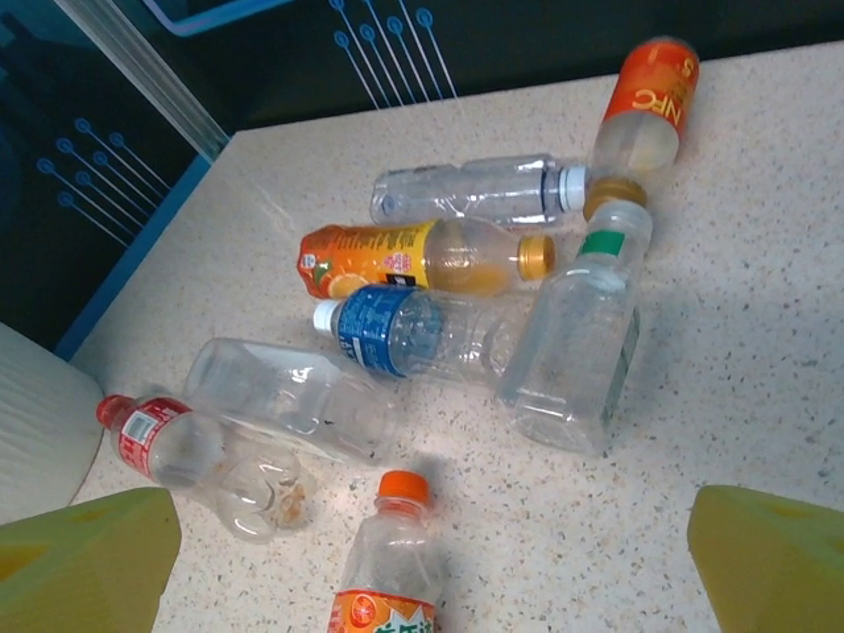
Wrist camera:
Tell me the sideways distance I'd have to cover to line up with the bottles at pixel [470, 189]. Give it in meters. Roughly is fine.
right 0.03

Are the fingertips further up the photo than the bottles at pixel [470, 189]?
no

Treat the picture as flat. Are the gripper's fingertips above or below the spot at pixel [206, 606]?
above

